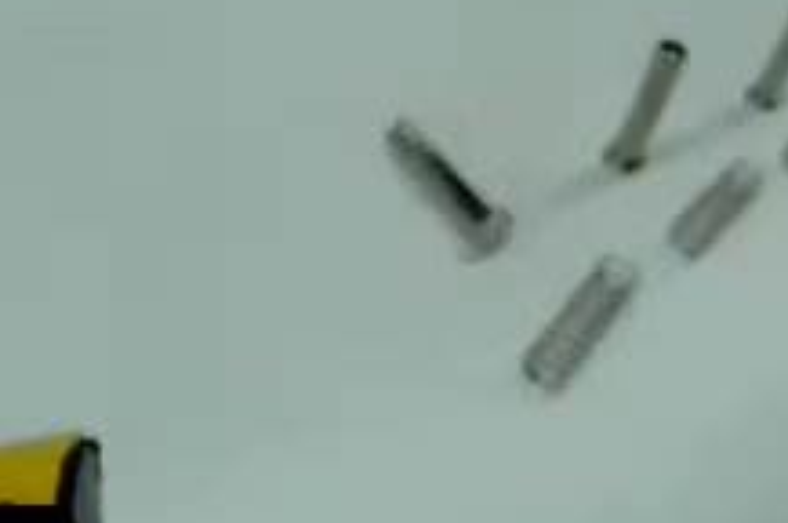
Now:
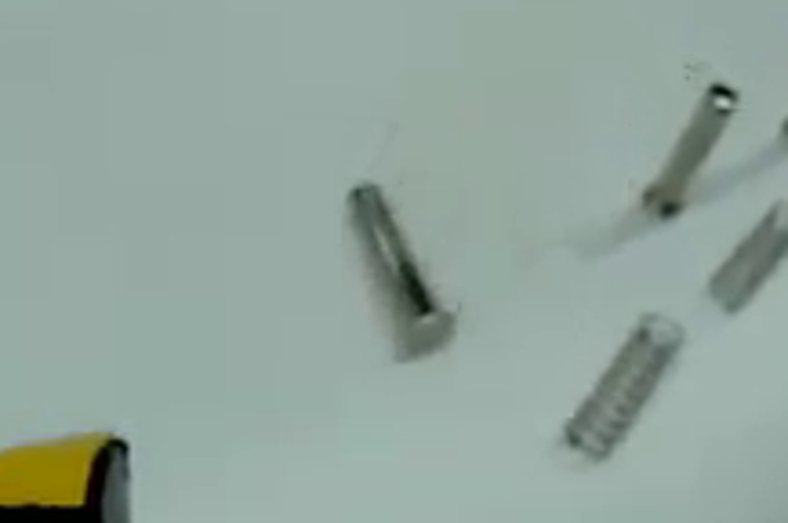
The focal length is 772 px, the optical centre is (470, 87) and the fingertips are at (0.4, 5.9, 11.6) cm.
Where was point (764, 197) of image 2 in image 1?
[724, 156]
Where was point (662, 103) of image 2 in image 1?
[626, 69]
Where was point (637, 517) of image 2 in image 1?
[596, 453]
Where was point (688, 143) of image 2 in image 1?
[643, 99]
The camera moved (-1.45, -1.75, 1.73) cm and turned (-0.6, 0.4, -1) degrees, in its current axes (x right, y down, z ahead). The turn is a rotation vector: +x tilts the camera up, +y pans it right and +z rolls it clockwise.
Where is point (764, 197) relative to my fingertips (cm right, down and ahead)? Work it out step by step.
In image 1: (724, 156)
Lens distortion: too large to triangulate
Depth: about 30.6 cm
Right of the camera: about 12.4 cm
Down from the camera: about 4.6 cm
From the fingertips = (right, down, depth) - fingertips = (12.4, 4.6, 30.6) - (0.4, 5.9, 11.6) = (12.0, -1.3, 19.0) cm
Between the fingers? no
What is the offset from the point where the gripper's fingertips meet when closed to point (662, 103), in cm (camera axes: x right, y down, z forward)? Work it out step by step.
In image 1: (626, 69)
Lens distortion: small
Without the rotation = (626, 69) rotated by (0.6, -0.4, 1) degrees = (621, 64)
Shift in x = 621 - 662 = -41 px
Pixels from centre = 621 - 470 = 151 px
Depth = (focal length * move right - pixels from centre * move ahead) / shift = (772 * (-1.45) - 151 * 1.73) / (-41) = (-1119.4 - 261.23) / (-41) = -1380.63 / (-41) = 33.7 cm
Right of the camera: about 8.6 cm
Down from the camera: about 0.7 cm
From the fingertips = (right, down, depth) - fingertips = (8.6, 0.7, 33.7) - (0.4, 5.9, 11.6) = (8.2, -5.2, 22.1) cm
Between the fingers? no
